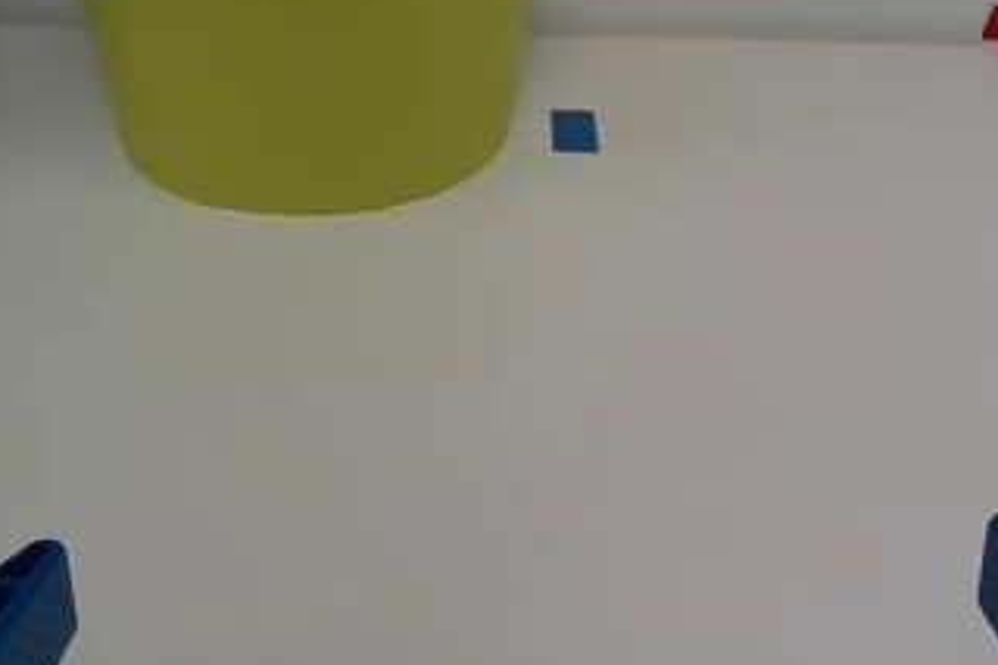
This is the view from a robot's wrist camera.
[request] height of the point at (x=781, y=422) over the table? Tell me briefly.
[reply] Relative to the table, the height of the point at (x=781, y=422) is 0 millimeters.
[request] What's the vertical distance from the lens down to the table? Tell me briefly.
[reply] The lens's height over the table is 227 millimeters.
